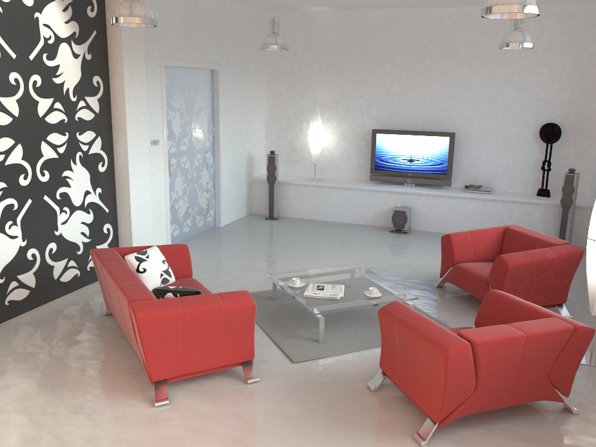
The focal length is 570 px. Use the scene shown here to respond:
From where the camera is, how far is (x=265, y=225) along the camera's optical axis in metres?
9.47

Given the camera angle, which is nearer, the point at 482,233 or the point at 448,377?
the point at 448,377

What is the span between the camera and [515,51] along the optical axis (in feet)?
28.9

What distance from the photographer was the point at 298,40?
10.0 m

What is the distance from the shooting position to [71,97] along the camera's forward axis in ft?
19.6

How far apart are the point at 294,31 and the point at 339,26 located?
824 millimetres

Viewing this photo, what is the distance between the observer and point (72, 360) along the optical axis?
15.5 ft

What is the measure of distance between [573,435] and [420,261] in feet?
12.9

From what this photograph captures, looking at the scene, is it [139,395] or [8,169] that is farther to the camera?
[8,169]

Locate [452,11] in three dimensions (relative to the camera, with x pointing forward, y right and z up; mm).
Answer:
(9014, 2434, 3333)

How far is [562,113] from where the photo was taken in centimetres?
875

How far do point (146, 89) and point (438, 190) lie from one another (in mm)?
4858

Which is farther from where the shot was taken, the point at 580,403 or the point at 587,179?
the point at 587,179

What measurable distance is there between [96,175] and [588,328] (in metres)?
5.11

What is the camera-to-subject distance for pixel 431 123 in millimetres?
9479

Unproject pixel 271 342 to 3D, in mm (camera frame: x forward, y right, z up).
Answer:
(5113, -234, -1061)

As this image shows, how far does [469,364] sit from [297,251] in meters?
4.59

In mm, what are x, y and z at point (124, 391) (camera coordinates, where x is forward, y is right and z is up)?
(4239, -1288, -1247)

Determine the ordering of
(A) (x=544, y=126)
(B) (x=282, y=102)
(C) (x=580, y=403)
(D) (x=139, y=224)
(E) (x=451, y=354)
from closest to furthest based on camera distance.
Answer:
(E) (x=451, y=354) → (C) (x=580, y=403) → (D) (x=139, y=224) → (A) (x=544, y=126) → (B) (x=282, y=102)

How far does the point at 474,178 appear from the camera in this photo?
9.42 meters

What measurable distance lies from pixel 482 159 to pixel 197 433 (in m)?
7.09

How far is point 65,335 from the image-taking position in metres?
5.17

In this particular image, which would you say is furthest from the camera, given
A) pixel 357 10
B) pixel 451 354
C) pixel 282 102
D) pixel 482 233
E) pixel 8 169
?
pixel 282 102
